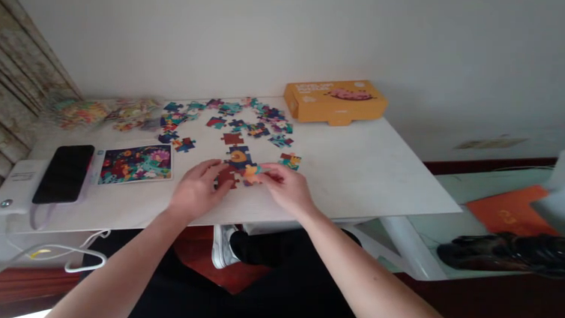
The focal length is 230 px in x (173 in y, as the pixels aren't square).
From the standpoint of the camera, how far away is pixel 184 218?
365 millimetres

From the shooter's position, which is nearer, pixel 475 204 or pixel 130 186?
pixel 130 186

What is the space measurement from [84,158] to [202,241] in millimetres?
834

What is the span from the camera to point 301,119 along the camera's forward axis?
0.62 meters

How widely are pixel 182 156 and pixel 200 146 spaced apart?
2.19 inches

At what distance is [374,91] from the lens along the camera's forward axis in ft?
2.22

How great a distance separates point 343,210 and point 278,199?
13.4 cm

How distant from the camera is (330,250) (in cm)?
38.9

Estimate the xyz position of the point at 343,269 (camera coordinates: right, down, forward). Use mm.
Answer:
(76, 201, 377)

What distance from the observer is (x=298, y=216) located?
421mm

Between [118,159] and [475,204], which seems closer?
[118,159]

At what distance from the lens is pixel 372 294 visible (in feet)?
1.17

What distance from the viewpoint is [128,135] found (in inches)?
19.73

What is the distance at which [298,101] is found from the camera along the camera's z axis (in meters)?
0.61

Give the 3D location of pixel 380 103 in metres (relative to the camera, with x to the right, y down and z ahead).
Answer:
(0.239, -0.191, 0.672)

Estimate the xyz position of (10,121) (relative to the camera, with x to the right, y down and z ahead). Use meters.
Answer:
(-0.551, -0.097, 0.345)

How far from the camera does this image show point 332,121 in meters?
0.65

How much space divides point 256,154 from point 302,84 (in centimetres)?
30.4

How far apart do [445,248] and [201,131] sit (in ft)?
2.54

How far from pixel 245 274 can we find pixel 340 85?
92.3 cm
